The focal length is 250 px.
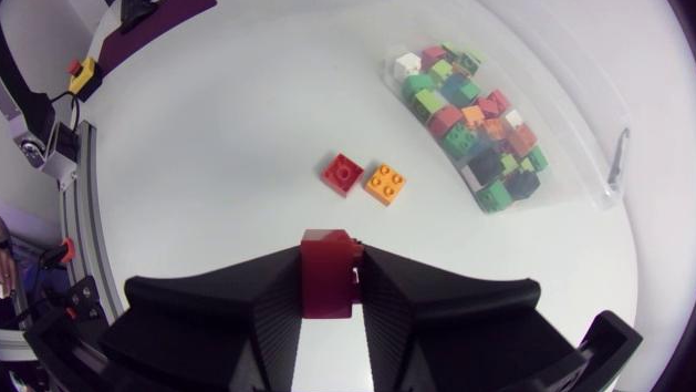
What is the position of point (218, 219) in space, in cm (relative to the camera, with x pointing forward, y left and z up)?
(25.1, 14.2, -2.8)

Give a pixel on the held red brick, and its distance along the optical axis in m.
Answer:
[326, 268], 0.089 m

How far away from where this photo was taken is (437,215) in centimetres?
26.9

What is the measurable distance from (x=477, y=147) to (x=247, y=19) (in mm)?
428

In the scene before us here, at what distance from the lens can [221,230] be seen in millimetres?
248

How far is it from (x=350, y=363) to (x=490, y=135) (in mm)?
260

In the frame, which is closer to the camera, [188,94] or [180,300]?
[180,300]

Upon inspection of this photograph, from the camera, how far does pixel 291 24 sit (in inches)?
13.47

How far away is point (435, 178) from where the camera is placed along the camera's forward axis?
0.28m

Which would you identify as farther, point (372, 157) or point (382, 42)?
point (382, 42)

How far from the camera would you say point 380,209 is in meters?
0.27

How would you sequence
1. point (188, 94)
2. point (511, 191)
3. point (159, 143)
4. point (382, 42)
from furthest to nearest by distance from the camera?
point (382, 42) → point (188, 94) → point (159, 143) → point (511, 191)

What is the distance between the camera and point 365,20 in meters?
0.35

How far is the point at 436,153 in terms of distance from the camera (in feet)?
0.95

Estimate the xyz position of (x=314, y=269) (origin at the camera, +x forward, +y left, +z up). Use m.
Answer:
(0.090, 0.012, -0.027)

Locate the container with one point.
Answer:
(579, 141)

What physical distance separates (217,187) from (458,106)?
271 mm

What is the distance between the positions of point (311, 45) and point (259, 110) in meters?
0.14

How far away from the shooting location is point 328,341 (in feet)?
0.74
